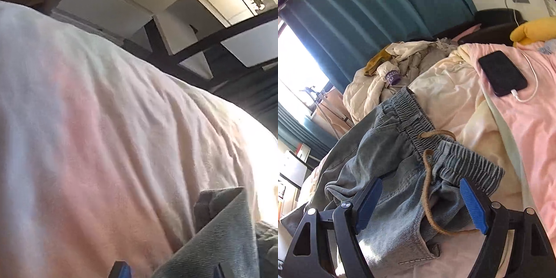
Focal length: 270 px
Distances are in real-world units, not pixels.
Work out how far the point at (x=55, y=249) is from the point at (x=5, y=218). 2.8cm
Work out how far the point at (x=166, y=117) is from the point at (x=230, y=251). 12.9cm
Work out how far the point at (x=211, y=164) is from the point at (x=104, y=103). 12.2cm
